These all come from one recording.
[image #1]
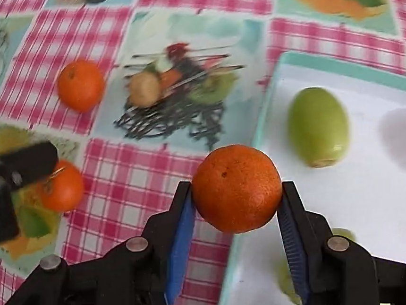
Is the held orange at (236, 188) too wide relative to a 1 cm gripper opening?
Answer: Yes.
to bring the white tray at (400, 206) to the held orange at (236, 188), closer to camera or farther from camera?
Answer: Closer.
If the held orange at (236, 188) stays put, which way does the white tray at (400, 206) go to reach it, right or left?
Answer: Left.
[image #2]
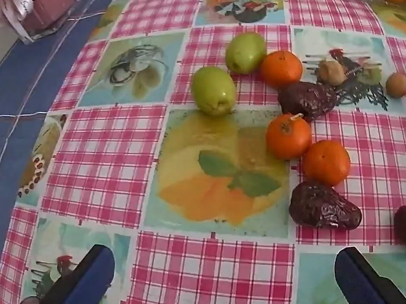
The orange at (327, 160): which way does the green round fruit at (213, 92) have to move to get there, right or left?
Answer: Right.
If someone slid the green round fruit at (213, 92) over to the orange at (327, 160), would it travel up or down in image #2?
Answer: Down.
